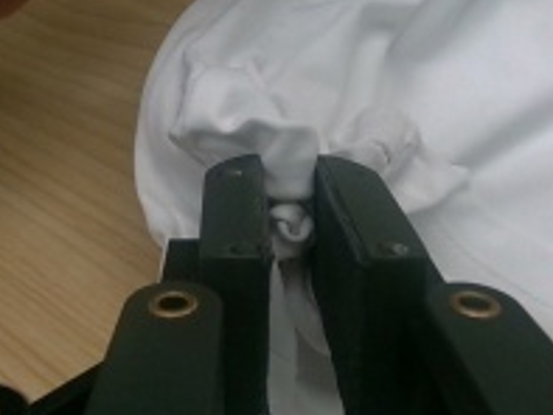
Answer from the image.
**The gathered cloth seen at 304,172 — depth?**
Approximately 10.7 cm.

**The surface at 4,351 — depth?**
Approximately 13.5 cm.

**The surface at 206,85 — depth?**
Approximately 11.1 cm.

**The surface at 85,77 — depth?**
Approximately 17.9 cm.

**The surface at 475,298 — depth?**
Approximately 7.3 cm.

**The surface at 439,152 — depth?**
Approximately 14.8 cm.

